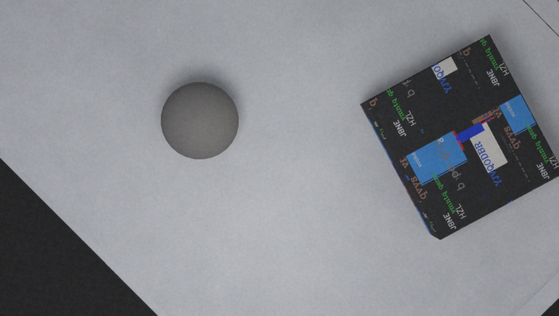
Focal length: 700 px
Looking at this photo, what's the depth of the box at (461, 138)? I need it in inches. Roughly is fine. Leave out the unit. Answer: 15
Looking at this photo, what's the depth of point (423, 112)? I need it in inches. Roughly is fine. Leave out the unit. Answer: 15
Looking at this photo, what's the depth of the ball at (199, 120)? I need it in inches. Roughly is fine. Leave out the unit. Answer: 14
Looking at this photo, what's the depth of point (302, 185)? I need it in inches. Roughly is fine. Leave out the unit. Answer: 16
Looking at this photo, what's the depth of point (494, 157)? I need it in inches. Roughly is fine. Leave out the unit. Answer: 15
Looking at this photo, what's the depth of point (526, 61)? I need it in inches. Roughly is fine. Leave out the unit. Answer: 16
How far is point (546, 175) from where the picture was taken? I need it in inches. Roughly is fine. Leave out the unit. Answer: 15
